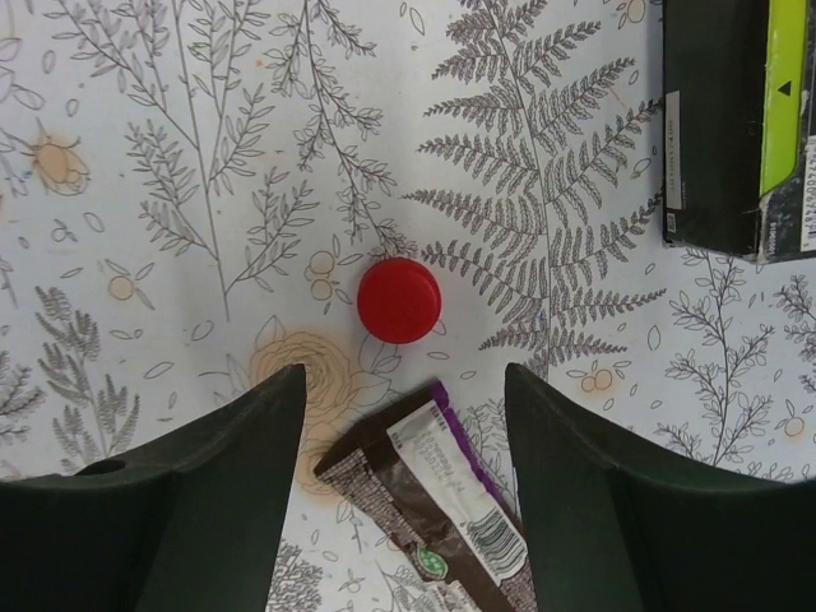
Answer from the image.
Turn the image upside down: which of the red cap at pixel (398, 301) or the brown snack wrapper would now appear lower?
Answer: The red cap
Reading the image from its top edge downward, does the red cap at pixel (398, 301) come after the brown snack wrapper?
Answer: No
